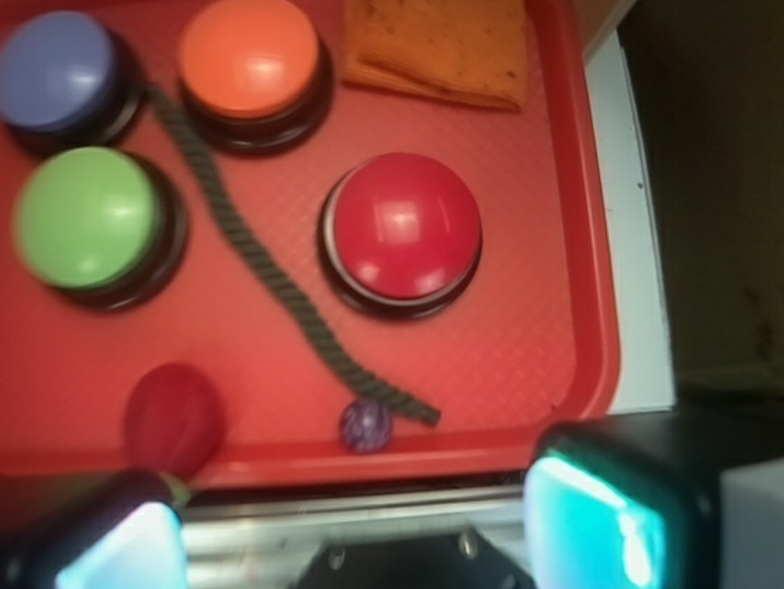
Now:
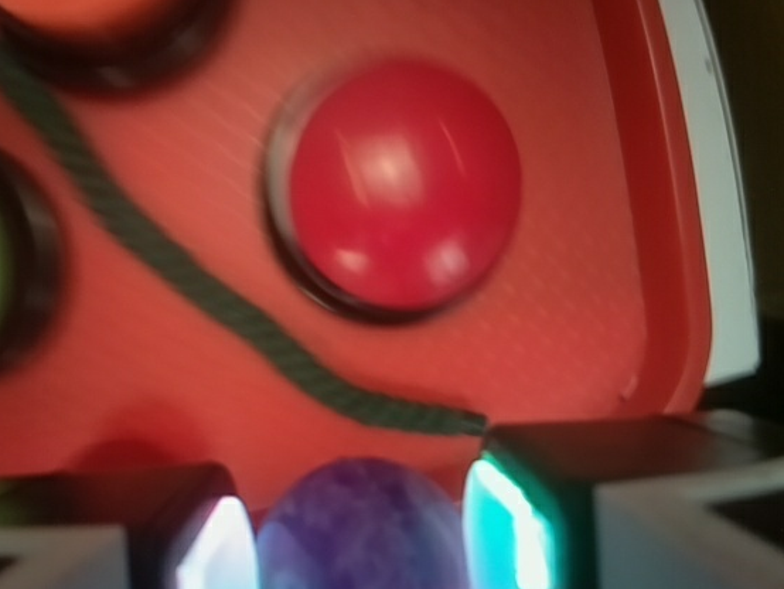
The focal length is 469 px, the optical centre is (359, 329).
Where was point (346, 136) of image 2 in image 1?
[375, 195]
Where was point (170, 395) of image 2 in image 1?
[232, 343]
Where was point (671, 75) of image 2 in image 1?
[598, 185]
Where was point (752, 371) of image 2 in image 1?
[665, 409]
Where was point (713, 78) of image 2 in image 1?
[641, 192]
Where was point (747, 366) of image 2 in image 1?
[662, 404]
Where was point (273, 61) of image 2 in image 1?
[340, 149]
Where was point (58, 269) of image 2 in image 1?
[182, 249]
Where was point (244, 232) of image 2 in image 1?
[303, 247]
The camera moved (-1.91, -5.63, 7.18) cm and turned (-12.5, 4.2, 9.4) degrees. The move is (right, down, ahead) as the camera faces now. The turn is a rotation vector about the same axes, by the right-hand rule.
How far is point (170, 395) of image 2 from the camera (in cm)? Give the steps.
Same point in image 1: (232, 343)
Lens distortion: small
With the camera's turn undone = (232, 343) rotated by (12.5, -4.2, -9.4) degrees = (188, 264)
Parallax in y = 264 - 395 = -131 px
Pixels from centre = 264 - 329 = -65 px
Depth = (focal length * move down - pixels from centre * move ahead) / parallax = (469 * (-5.63) - (-65) * 7.18) / (-131) = (-2640.47 - (-466.7)) / (-131) = -2173.77 / (-131) = 16.6 cm
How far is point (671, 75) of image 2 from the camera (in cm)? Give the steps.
Same point in image 1: (598, 185)
Lens distortion: too large to triangulate
Depth: about 15.5 cm
